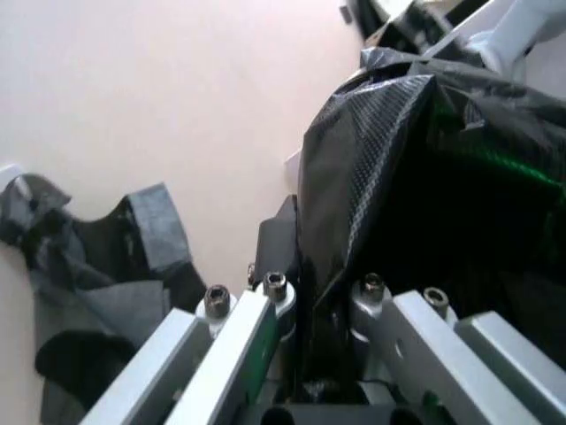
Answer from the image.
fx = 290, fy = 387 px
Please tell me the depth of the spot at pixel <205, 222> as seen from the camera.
about 0.572 m
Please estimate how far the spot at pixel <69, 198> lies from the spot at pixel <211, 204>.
about 0.261 m
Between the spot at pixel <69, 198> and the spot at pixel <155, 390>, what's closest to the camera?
the spot at pixel <155, 390>
